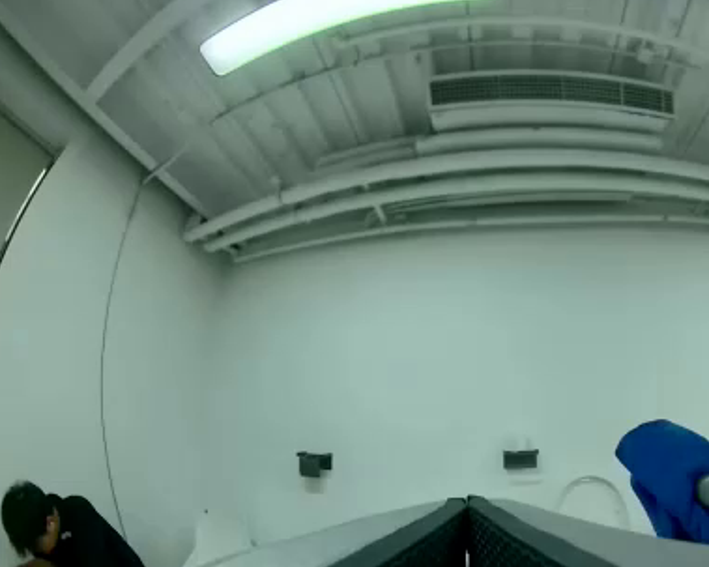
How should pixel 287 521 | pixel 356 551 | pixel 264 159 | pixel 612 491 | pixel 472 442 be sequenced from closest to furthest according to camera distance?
pixel 356 551 → pixel 612 491 → pixel 472 442 → pixel 287 521 → pixel 264 159

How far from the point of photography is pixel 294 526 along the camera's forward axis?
1324mm

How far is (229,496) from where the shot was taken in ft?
5.229

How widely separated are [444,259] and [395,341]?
1.972ft

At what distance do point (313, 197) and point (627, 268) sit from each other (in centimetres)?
203.6

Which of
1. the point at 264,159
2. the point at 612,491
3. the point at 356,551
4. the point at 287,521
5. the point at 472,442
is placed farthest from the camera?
the point at 264,159

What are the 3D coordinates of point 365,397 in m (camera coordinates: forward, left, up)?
(1.505, -0.038, -0.623)

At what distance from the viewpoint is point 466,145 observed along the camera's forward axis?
54.94 inches

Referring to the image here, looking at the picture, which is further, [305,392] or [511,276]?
[305,392]

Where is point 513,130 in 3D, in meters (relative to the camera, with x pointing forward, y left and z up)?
(1.284, -0.739, 0.842)

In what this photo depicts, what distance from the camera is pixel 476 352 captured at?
53.73 inches

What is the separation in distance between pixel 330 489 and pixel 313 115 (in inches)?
83.28

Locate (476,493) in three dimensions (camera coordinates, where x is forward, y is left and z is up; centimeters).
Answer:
(102.1, -52.7, -100.2)

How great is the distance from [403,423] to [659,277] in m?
1.806

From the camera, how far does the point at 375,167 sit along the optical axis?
157.6cm

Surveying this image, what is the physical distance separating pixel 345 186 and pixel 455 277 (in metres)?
0.823

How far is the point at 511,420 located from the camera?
1.119 metres

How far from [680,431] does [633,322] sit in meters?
1.551

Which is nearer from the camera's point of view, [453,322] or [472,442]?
[472,442]

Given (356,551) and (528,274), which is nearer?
(356,551)

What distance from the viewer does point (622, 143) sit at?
41.68 inches

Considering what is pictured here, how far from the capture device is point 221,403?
76.33 inches

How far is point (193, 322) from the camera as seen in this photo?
2.144 metres
